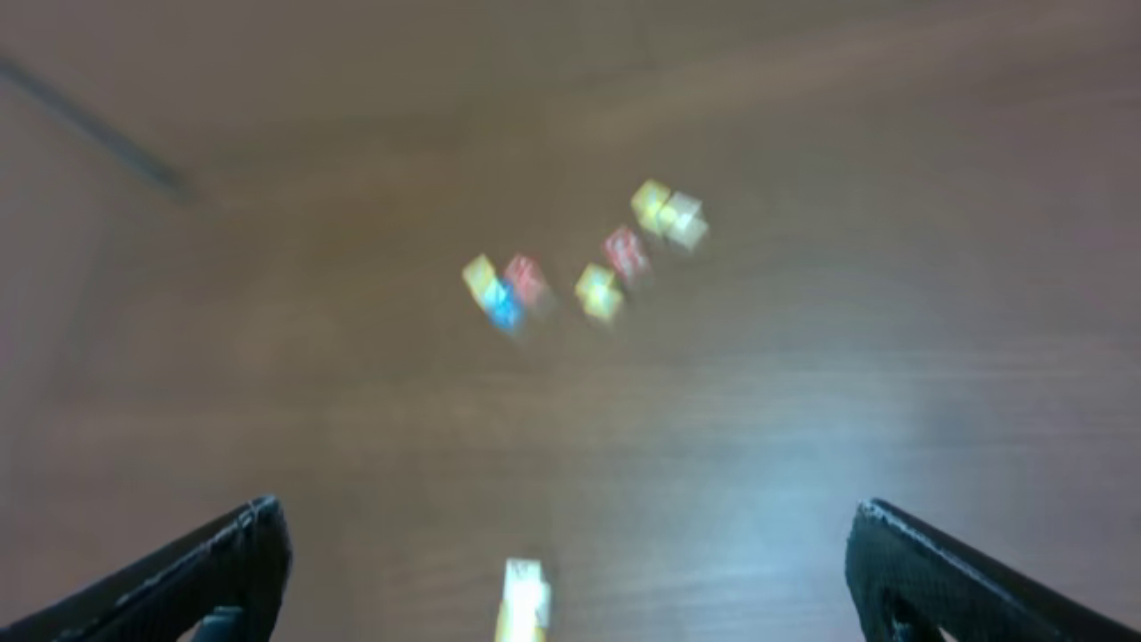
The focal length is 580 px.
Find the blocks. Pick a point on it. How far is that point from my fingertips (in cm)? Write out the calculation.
Where the fingertips would meet: at (564, 530), depth: about 9.5 cm
Blocks: at (519, 603), depth: about 43.8 cm
Forward = object depth - fingertip depth = 43.8 - 9.5 = 34.3 cm
Right of the fingertips: about -3.5 cm
Down from the fingertips: about 18.3 cm
Total distance = sqrt(forward^2 + right^2 + down^2) = sqrt(34.3^2 + (-3.5)^2 + 18.3^2) = 39.0 cm
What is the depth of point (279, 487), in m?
0.607
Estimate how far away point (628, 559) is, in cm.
45.4
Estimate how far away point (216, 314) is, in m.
0.773
